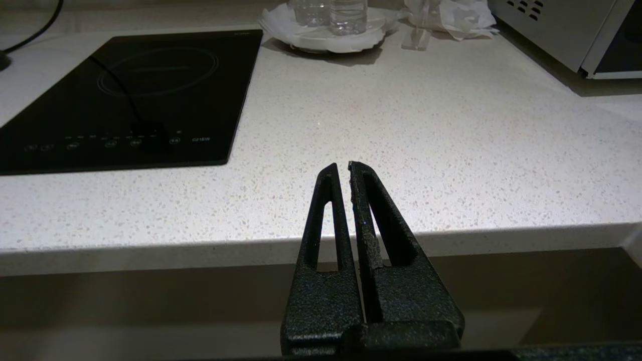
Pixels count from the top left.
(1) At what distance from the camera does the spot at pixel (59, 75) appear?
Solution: I'd estimate 21.5 in.
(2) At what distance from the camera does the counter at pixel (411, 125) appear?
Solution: I'd estimate 15.8 in.
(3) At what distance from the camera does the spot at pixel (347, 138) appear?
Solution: I'd estimate 15.2 in.
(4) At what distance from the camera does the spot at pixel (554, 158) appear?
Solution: I'd estimate 13.8 in.
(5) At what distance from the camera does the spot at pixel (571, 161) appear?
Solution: I'd estimate 13.6 in.
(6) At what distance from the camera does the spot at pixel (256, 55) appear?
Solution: I'd estimate 22.5 in.
